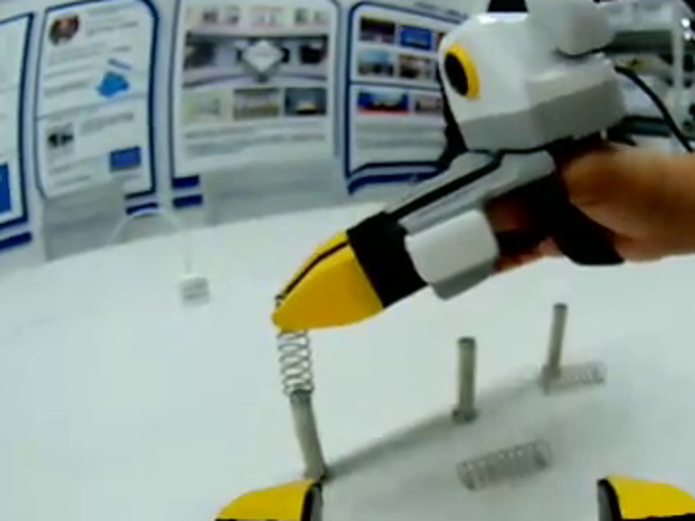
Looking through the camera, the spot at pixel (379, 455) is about 22 cm away.
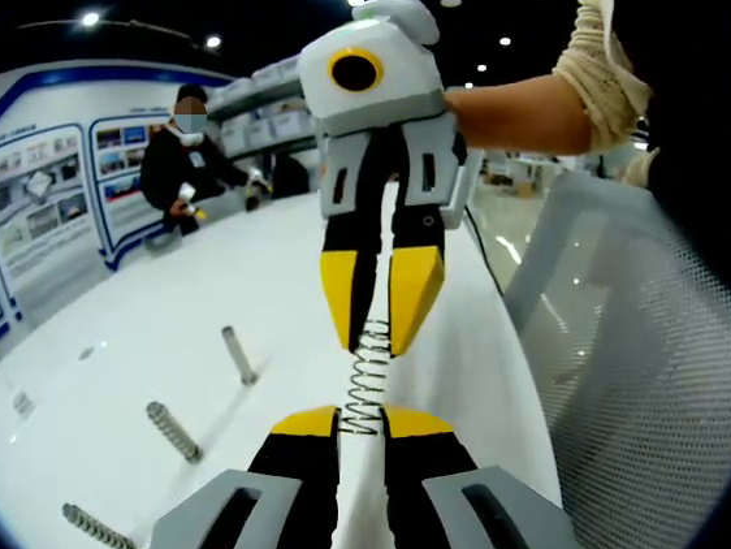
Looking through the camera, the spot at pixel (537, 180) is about 398 cm away.
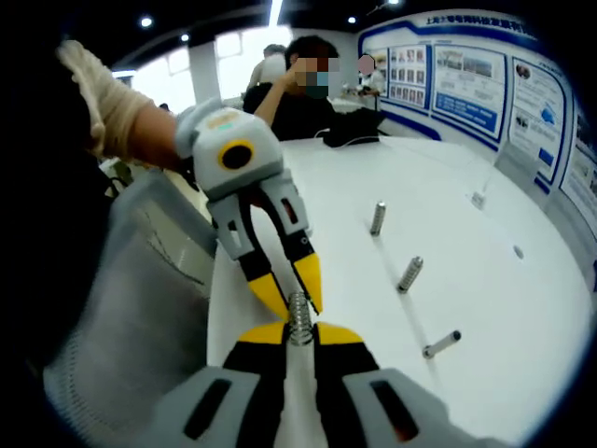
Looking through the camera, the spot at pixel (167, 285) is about 22 cm away.
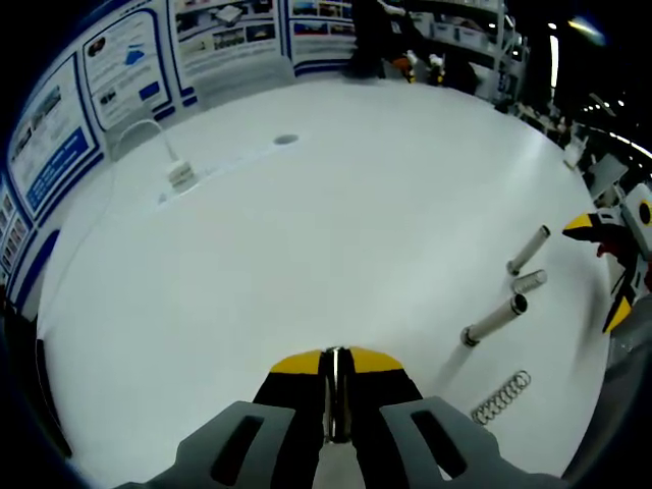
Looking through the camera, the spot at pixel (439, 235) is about 18 cm away.
